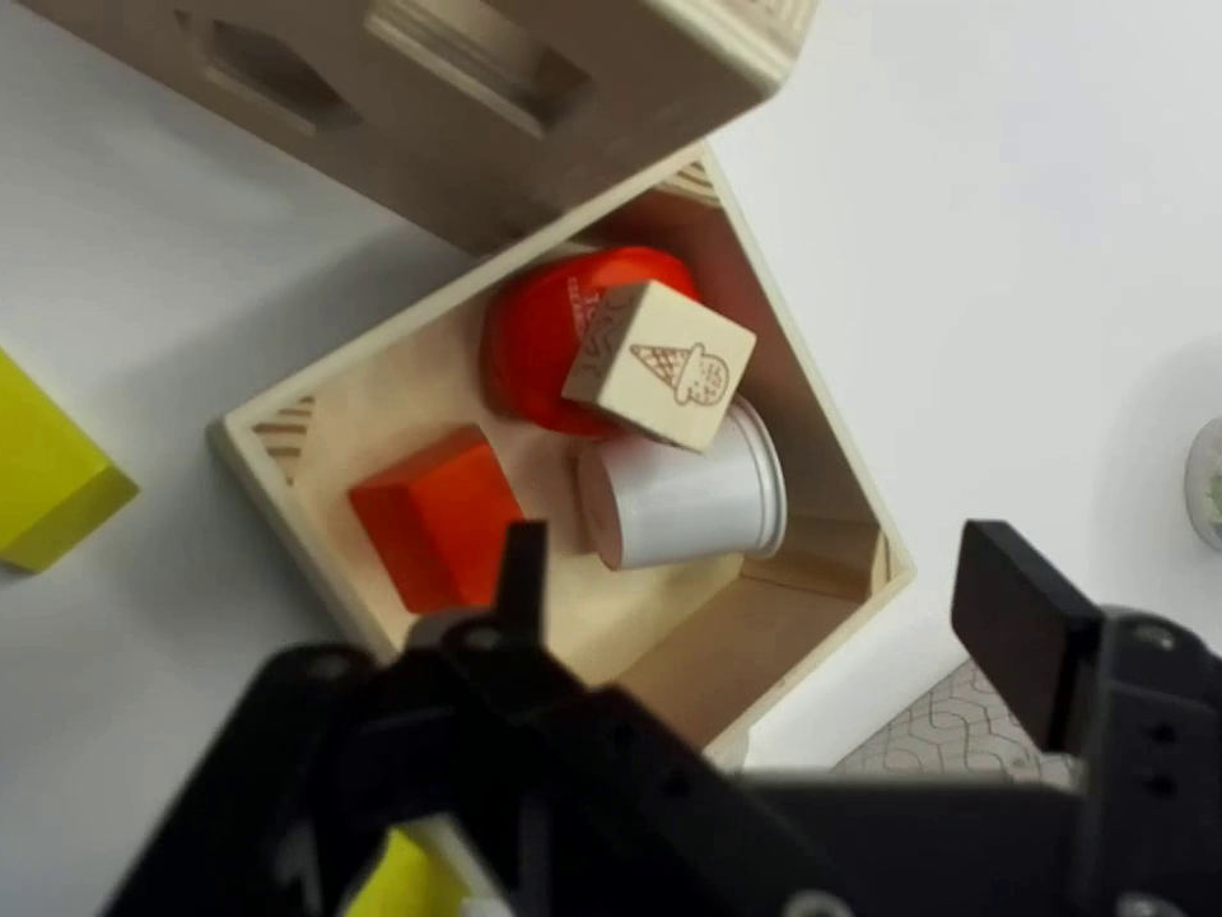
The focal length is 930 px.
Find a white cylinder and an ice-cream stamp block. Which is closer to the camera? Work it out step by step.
White cylinder: at (693, 498), depth ≈ 25.0 cm
Ice-cream stamp block: at (685, 371), depth ≈ 22.6 cm
Comparison: 22.6 < 25.0
Closer: ice-cream stamp block
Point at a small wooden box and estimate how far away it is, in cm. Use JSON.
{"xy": [756, 651], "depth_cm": 26.8}
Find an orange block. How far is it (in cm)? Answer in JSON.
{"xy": [444, 516], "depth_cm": 23.0}
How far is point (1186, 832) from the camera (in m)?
0.079
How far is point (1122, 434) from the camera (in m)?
0.397
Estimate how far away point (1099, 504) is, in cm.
39.3
